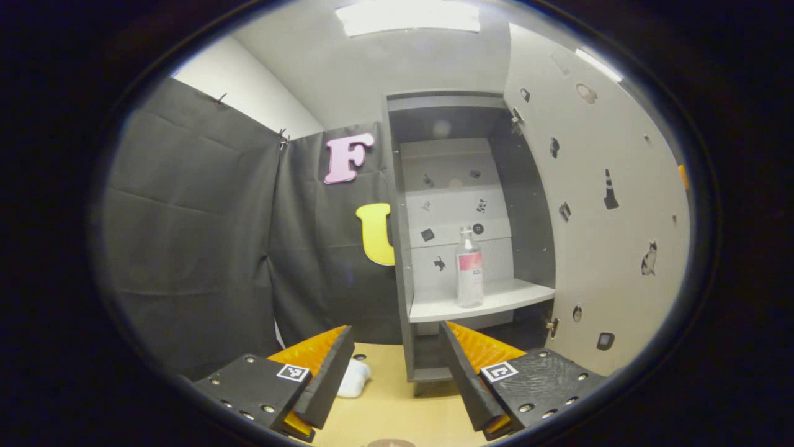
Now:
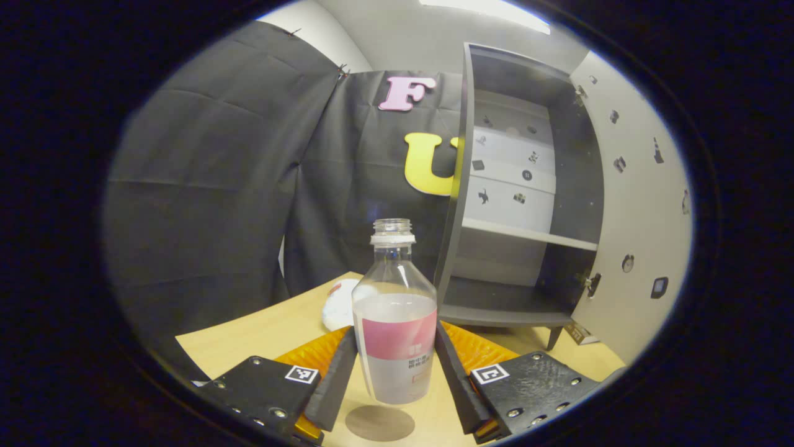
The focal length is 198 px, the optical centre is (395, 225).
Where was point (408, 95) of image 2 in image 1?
[349, 161]
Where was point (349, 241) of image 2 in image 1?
[335, 319]
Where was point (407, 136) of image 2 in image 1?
[358, 211]
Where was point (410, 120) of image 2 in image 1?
[357, 189]
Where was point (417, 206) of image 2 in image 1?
[385, 278]
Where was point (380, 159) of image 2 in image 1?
[339, 240]
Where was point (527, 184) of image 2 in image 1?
[480, 238]
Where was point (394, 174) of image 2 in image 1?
[355, 254]
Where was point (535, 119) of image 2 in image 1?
[476, 158]
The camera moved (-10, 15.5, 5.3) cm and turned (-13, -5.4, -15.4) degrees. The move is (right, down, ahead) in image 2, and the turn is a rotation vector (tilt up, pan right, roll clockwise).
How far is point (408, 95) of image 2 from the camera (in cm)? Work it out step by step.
In image 1: (349, 161)
Lens distortion: too large to triangulate
Depth by eye ≈ 89.3 cm
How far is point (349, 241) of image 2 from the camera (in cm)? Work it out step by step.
In image 1: (335, 319)
Lens distortion: too large to triangulate
Depth by eye ≈ 93.3 cm
